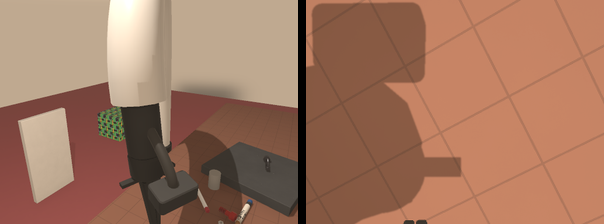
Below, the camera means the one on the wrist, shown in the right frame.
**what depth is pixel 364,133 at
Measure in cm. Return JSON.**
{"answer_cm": 17.3}

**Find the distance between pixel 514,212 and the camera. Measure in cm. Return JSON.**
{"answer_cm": 18.0}

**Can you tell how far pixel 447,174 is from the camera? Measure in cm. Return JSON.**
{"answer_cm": 17.7}

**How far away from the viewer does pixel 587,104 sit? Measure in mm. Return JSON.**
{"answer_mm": 183}

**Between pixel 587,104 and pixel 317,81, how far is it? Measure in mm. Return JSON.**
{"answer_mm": 170}

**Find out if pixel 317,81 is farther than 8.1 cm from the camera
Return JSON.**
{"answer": true}

